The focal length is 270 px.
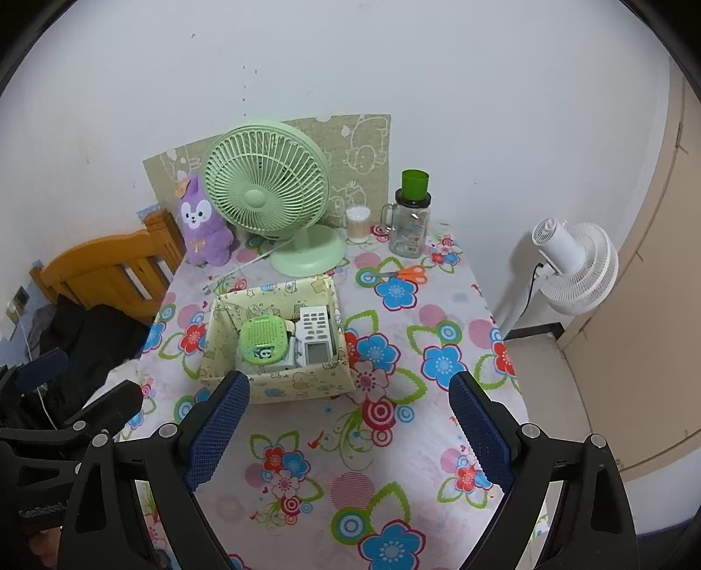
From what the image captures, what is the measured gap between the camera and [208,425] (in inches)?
2.99

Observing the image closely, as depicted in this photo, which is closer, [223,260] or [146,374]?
[146,374]

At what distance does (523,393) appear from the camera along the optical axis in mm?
1052

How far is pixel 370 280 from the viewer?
0.543m

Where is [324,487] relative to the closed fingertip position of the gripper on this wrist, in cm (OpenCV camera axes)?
(-3.3, 21.6, 16.9)

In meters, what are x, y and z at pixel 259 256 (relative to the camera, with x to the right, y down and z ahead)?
(-0.216, -0.106, 0.619)

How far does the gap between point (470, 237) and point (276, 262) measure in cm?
55.0

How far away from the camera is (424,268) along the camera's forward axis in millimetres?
558

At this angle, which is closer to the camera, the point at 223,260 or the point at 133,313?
the point at 223,260

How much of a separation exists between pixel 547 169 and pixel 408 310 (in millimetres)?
601

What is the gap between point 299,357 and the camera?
39.8cm

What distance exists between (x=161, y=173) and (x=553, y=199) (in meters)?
1.105

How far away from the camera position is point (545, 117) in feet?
1.401

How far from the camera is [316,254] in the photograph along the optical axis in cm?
57.4

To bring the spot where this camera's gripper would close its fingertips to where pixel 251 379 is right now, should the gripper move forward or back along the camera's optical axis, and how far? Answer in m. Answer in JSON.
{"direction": "forward", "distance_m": 0.180}

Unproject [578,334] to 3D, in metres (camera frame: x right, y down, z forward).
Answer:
(1.185, 0.178, 1.007)

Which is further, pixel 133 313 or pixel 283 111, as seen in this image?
pixel 133 313

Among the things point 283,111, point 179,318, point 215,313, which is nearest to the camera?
point 215,313

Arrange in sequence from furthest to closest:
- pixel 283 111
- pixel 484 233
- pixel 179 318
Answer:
pixel 484 233, pixel 179 318, pixel 283 111

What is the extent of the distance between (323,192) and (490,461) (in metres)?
0.403

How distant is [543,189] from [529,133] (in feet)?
0.633

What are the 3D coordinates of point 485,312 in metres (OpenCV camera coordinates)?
(0.266, 0.024, 0.476)

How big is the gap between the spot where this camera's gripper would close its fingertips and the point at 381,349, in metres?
0.318

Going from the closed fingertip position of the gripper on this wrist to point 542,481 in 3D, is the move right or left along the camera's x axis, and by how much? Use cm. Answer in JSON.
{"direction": "right", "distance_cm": 5.0}

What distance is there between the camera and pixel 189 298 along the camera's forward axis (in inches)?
21.23

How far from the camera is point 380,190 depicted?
0.611 m

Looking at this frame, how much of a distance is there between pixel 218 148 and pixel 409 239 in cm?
40.0
